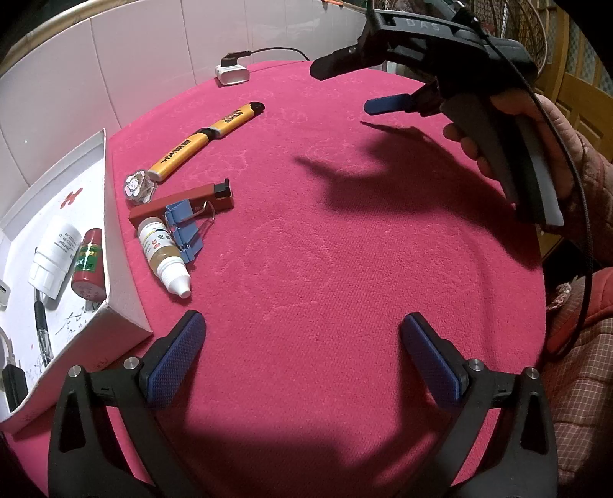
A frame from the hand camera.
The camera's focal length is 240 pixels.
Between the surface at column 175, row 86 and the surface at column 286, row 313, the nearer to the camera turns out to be the surface at column 286, row 313.
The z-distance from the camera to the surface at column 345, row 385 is 3.7 inches.
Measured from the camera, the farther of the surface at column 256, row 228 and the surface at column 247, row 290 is the surface at column 256, row 228.
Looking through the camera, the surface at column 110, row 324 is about 3.0 inches away.
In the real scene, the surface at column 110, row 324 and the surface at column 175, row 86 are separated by 18.7 inches, point to point.
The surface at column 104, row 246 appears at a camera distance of 3.6 inches.
